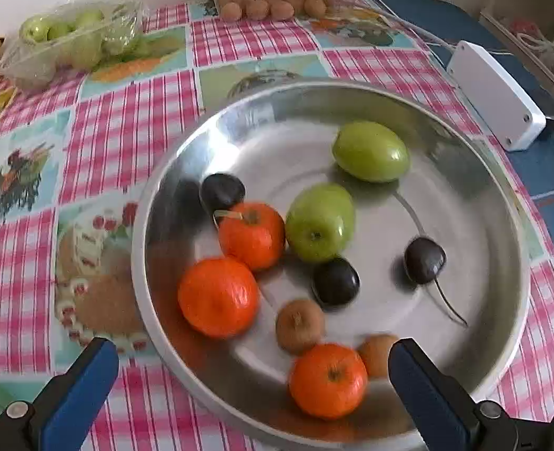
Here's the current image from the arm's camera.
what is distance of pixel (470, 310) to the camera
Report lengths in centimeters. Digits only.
17.0
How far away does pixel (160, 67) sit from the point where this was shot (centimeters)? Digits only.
28.1
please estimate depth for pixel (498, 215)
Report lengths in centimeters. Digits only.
17.9
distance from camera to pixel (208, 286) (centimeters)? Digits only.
14.8
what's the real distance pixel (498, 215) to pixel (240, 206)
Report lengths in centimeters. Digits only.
16.8
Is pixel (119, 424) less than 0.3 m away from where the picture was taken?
Yep.
